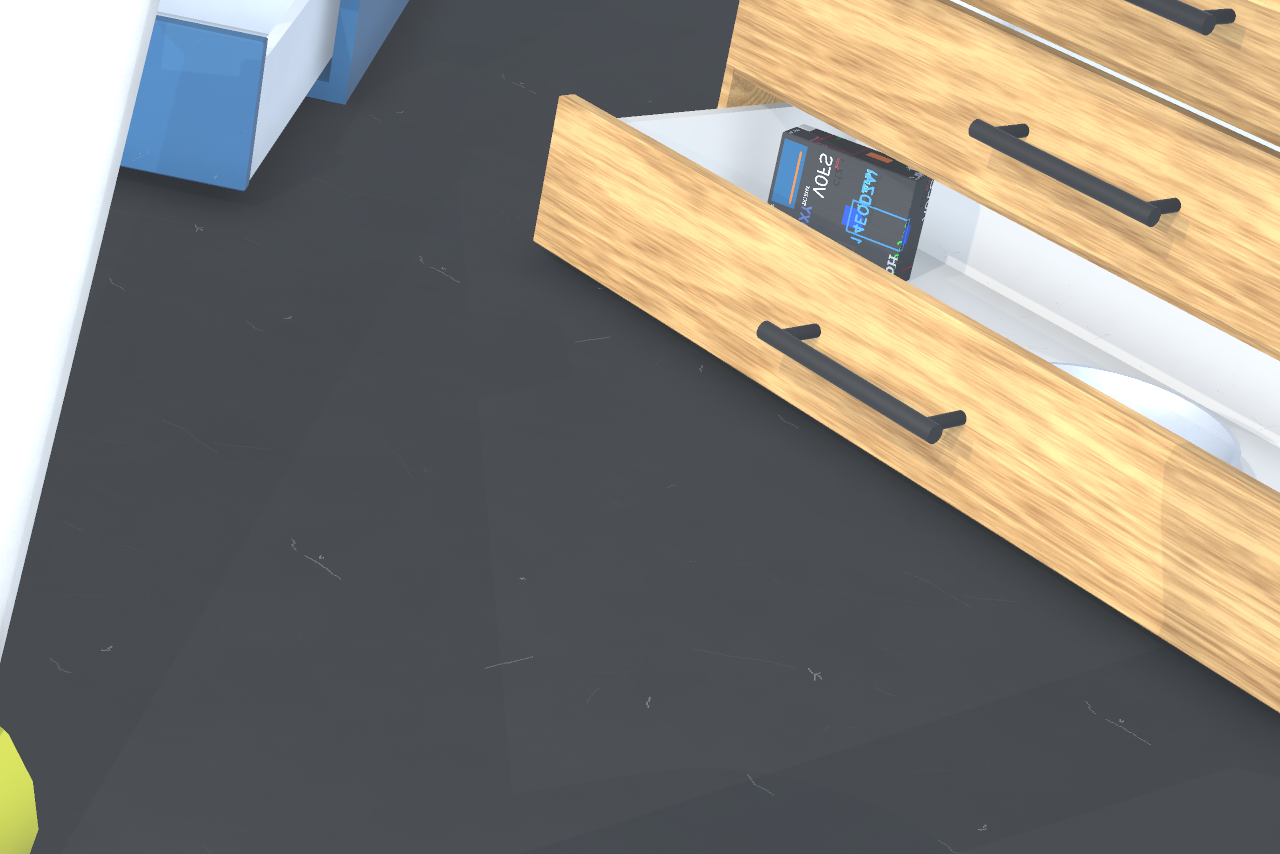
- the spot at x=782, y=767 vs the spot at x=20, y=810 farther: The spot at x=782, y=767.
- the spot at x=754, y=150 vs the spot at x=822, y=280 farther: The spot at x=754, y=150.
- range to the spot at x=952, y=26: 1.52 m.
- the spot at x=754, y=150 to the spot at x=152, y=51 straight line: 0.39 m.
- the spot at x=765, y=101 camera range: 1.71 m.
